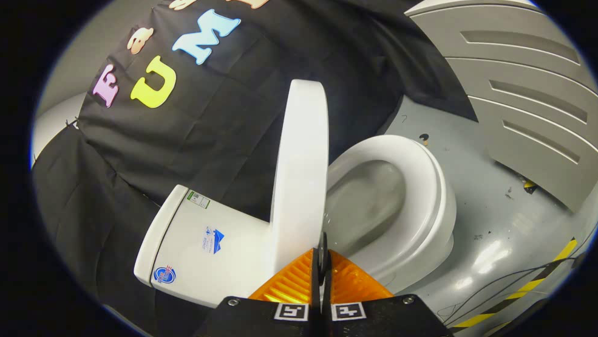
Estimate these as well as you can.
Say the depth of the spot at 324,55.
~93.0 centimetres
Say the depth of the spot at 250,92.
~96.7 centimetres
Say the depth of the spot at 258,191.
~120.3 centimetres
